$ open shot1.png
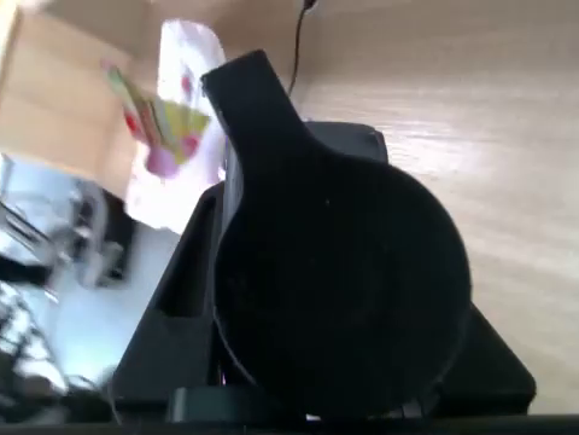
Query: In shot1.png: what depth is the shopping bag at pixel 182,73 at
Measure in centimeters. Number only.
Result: 66.8
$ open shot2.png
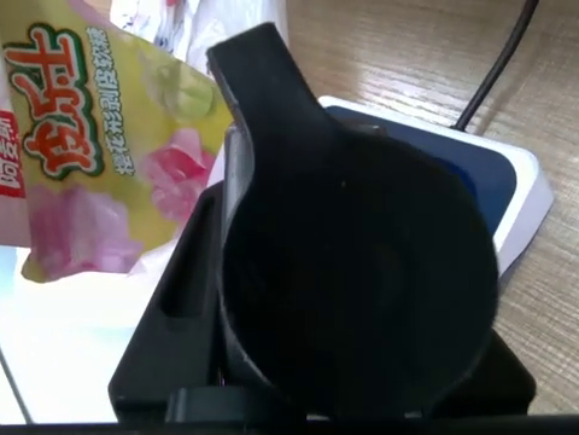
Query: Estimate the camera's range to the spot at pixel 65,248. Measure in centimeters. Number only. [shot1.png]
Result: 211.8
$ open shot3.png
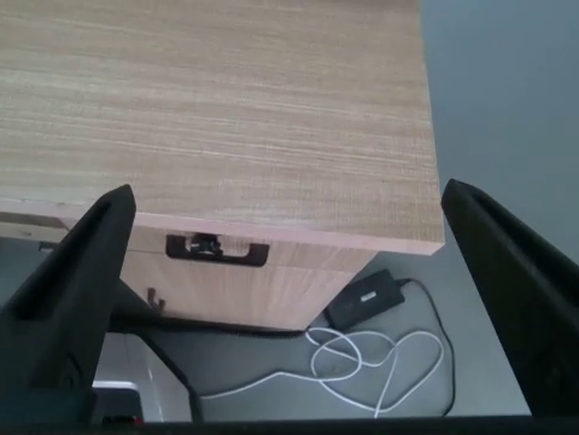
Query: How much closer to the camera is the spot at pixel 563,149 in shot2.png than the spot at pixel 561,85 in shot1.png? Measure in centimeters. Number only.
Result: 17.0
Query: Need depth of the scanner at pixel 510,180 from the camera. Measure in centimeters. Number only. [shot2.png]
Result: 13.4
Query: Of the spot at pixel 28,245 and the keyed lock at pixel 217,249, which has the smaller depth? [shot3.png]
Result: keyed lock at pixel 217,249
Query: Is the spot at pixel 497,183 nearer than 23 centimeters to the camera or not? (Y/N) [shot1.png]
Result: N
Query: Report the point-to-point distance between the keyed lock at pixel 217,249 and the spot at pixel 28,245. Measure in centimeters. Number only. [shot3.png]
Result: 90.5
